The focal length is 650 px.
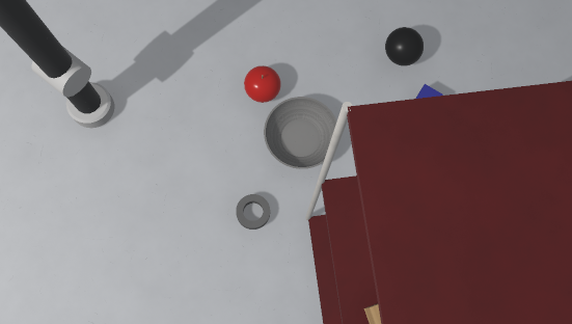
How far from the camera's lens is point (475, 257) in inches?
19.36

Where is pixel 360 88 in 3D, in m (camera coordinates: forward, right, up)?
(1.120, 0.130, 0.128)

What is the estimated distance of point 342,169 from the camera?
1.084 meters

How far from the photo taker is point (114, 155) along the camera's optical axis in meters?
1.081

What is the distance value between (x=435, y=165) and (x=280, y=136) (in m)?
0.598

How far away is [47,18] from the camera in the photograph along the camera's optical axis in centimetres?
113.7

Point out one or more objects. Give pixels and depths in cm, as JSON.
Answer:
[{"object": "ball", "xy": [404, 46], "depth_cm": 107.3}, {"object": "bowl", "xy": [299, 132], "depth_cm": 109.4}]

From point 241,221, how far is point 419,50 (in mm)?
413

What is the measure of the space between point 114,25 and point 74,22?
68 mm

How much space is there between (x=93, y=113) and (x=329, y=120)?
1.249ft

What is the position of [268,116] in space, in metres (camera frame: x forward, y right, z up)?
(1.064, -0.029, 0.074)

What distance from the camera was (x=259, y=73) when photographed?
1063 millimetres

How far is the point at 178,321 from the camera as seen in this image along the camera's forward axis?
1020 mm

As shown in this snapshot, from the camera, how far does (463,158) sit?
511mm

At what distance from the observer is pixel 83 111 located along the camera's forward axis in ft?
3.450
